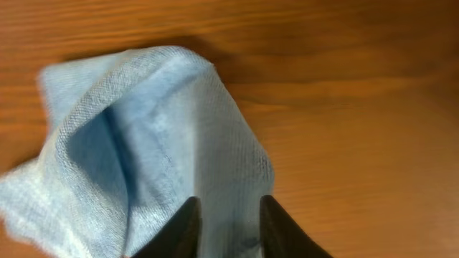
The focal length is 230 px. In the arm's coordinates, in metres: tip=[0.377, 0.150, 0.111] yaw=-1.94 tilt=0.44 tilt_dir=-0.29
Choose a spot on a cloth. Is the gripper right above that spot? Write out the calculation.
Cloth: at (152, 144)
Spot straight below the gripper: (232, 167)
Error right in the picture ~ -0.072 m
Error up in the picture ~ 0.022 m
Picture right, in the arm's axes = (cos(yaw), sin(yaw)) = (cos(-1.94), sin(-1.94)) = (-0.361, -0.933)
Picture up, in the arm's axes = (-sin(yaw), cos(yaw)) = (0.933, -0.361)
Move = error right * picture right + error up * picture up = -0.072 * (-0.361, -0.933) + 0.022 * (0.933, -0.361) = (0.047, 0.059) m
New position = tip + move = (0.377, 0.150) + (0.047, 0.059) = (0.424, 0.209) m
Distance to move = sqrt(0.047**2 + 0.059**2) = 0.075 m
Lined up (within 0.02 m)? 0.075 >= 0.02, so no
